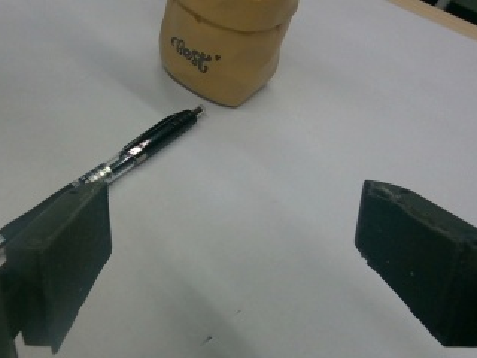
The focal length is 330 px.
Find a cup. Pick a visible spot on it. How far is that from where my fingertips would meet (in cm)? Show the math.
Where the fingertips would meet: at (229, 197), depth ≈ 11.2 cm
Cup: at (227, 45), depth ≈ 18.6 cm
Ahead = object depth - fingertip depth = 18.6 - 11.2 = 7.4 cm
Right of the fingertips ≈ 0.5 cm
Down from the fingertips ≈ -8.3 cm
Distance = √(ahead² + right² + down²) = √(7.4² + 0.5² + (-8.3)²) = 11.1 cm
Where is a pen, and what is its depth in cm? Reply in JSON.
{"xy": [134, 152], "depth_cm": 18.5}
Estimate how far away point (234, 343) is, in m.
0.141
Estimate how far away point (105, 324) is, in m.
0.140
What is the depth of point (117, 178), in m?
0.181
